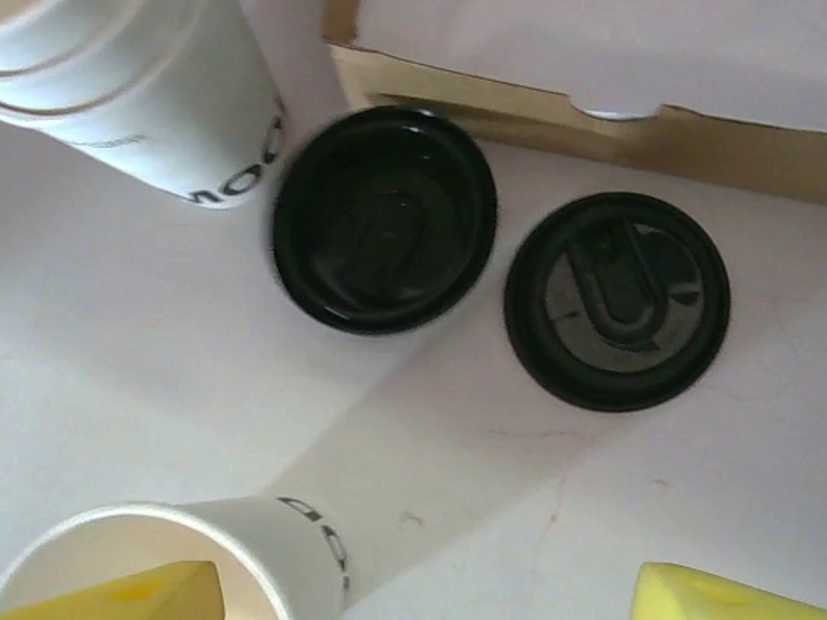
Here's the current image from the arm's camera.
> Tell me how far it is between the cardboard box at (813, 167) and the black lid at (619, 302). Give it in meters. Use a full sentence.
In the real scene, the cardboard box at (813, 167) and the black lid at (619, 302) are separated by 0.083 m, point to point.
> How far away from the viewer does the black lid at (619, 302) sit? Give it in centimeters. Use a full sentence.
The range from the camera to the black lid at (619, 302) is 22.0 cm.
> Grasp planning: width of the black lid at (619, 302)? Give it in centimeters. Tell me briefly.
Edge to edge, the black lid at (619, 302) spans 8.0 cm.
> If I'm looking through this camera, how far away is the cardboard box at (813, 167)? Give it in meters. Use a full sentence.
Relative to the camera, the cardboard box at (813, 167) sits at a depth of 0.215 m.
